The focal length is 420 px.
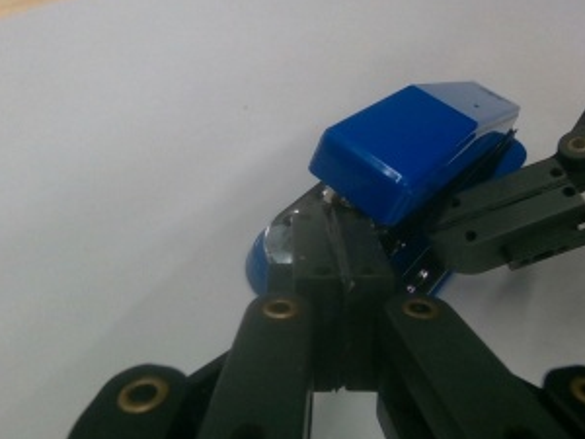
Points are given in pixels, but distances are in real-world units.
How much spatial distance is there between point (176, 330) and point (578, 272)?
151mm

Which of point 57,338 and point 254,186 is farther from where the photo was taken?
point 254,186

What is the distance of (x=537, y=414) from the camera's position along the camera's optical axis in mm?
48

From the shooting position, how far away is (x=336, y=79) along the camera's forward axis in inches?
8.81

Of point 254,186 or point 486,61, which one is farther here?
point 486,61

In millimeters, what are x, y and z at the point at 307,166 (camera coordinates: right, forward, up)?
(6, 182, 23)

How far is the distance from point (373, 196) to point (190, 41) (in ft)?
0.605

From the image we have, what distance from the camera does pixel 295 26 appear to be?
252 mm

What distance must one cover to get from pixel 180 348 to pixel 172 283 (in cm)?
2.3

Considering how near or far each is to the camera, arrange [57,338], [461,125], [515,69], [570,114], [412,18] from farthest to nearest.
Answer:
1. [412,18]
2. [515,69]
3. [570,114]
4. [57,338]
5. [461,125]

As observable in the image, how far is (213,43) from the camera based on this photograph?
231 mm

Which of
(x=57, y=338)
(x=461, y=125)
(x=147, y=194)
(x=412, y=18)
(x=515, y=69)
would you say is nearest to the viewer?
(x=461, y=125)

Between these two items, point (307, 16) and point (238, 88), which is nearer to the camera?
point (238, 88)

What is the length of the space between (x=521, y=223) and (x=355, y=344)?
6.6cm

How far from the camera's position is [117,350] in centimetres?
12.7

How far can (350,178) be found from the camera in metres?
0.090

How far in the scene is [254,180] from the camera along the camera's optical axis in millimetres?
174

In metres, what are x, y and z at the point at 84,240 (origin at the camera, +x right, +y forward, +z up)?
(-0.073, 0.148, -0.008)

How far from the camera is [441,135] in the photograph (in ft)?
0.318

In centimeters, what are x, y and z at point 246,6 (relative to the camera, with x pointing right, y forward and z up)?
(-2.8, 26.0, 13.2)

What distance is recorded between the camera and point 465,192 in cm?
11.3

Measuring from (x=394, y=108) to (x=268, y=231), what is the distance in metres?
0.056

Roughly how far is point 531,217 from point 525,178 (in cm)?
1.1
